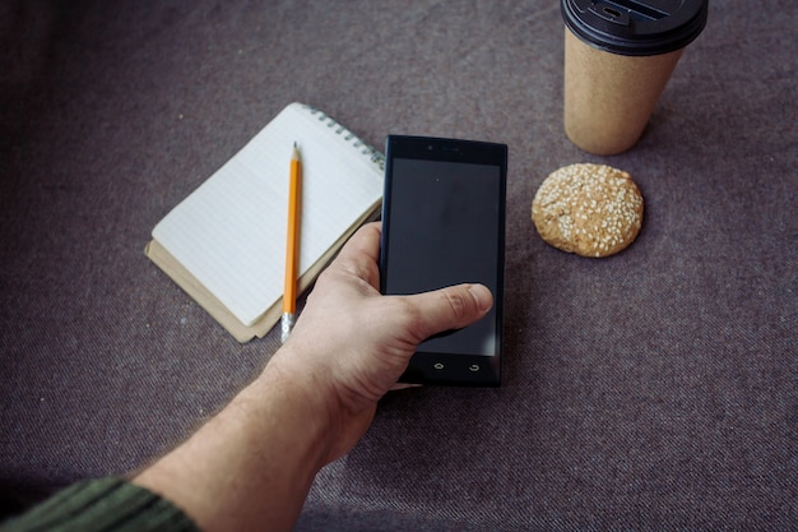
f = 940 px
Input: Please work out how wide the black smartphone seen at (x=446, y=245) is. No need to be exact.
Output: 7 centimeters.
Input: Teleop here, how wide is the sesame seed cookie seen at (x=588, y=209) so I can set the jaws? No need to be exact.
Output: 7 centimeters.
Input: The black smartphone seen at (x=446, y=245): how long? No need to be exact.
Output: 15 centimeters.
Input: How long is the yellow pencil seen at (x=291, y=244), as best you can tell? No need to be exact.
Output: 12 centimeters.
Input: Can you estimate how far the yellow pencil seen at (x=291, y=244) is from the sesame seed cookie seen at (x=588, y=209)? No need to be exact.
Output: 18 centimeters.
